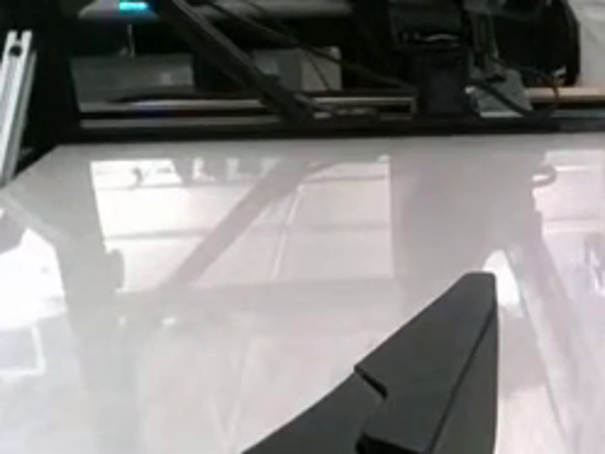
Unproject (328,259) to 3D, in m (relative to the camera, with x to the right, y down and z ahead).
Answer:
(0.018, 0.020, 0.514)

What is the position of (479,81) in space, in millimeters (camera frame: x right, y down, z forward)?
(163, -135, 712)

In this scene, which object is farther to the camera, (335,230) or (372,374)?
(335,230)

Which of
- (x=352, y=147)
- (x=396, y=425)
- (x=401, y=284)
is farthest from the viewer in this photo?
(x=352, y=147)

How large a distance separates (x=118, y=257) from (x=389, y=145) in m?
0.24

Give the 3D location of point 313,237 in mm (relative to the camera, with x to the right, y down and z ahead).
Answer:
(10, 7, 544)

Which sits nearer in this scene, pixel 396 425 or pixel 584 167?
pixel 396 425

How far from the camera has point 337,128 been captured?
70.0 cm

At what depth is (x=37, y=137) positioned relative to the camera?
0.77m

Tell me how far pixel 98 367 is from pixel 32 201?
0.24 m

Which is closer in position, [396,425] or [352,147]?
[396,425]

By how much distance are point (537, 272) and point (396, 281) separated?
0.09 meters

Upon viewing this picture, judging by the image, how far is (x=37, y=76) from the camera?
763mm

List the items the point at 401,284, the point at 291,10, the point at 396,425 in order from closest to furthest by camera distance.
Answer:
the point at 396,425, the point at 401,284, the point at 291,10

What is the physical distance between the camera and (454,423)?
70 millimetres

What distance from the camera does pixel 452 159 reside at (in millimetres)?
639

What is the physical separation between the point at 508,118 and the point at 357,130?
0.14 meters

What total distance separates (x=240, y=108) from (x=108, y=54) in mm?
155

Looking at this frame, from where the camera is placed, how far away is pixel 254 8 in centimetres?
103.4

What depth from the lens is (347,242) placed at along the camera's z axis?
530mm

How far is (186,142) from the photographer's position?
732 millimetres

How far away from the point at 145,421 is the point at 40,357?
9.0 cm

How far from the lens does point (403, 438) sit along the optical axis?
0.06 meters
